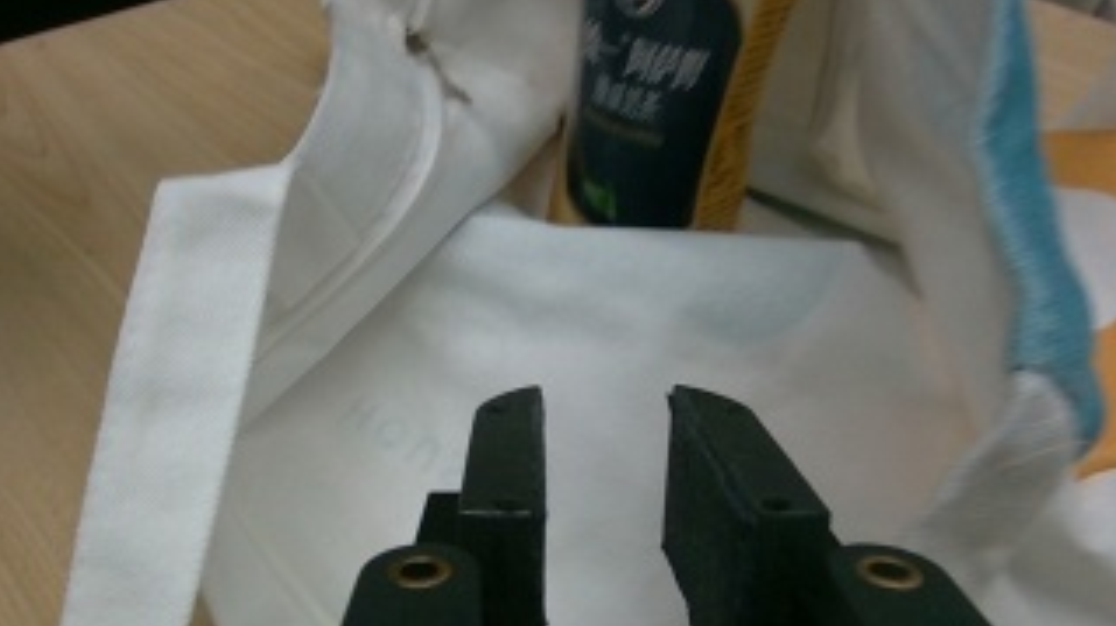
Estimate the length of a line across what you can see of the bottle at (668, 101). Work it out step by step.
Real span ≈ 4.6 cm
Endpoints: (580, 87), (752, 115)
Span in pixels = sqrt((752 - 580)^2 + (115 - 87)^2) = 174 px
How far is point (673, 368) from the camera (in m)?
0.180
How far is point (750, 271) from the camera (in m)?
0.183
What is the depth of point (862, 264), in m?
0.185
